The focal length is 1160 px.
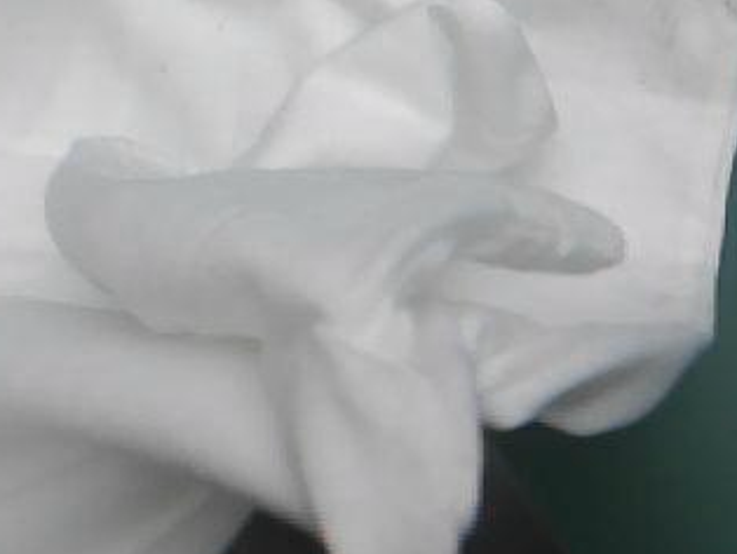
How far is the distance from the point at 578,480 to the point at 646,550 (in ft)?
0.07

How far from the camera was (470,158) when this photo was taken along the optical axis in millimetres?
278

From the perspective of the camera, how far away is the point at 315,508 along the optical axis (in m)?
0.10

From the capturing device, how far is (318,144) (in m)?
0.28

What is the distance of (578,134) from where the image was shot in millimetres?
308

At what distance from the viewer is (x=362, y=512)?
0.322 feet

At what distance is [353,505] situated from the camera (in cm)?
9.8

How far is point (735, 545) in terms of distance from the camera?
11.33 inches

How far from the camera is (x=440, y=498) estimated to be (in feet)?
0.33

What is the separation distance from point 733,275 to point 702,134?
38 millimetres

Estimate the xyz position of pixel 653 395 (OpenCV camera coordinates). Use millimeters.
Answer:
(69, 28, 282)

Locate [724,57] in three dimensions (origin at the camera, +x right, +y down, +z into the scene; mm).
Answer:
(95, -59, 306)

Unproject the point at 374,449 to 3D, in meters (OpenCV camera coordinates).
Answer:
(0.001, 0.016, 0.108)

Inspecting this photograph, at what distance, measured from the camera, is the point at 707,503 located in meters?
0.29

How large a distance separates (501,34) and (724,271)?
86 mm

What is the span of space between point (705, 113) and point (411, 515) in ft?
0.76

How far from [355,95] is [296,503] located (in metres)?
0.19

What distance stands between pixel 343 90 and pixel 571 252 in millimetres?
67
